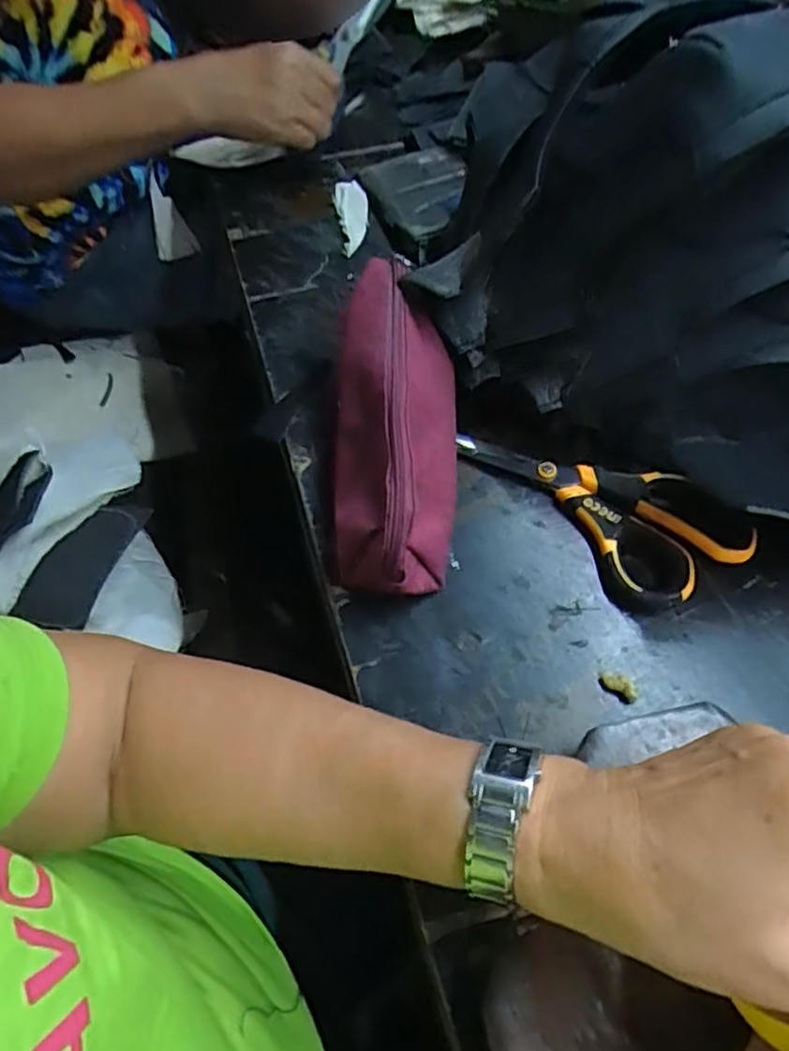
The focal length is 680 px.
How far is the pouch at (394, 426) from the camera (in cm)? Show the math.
Endpoints: (394, 259), (394, 596)
Physical size: about 19.8 cm
Apparent size = 596 - 259 = 337 px
Depth = focal length * physical size / apparent size = 680 * 19.8 / 337 = 40.0 cm
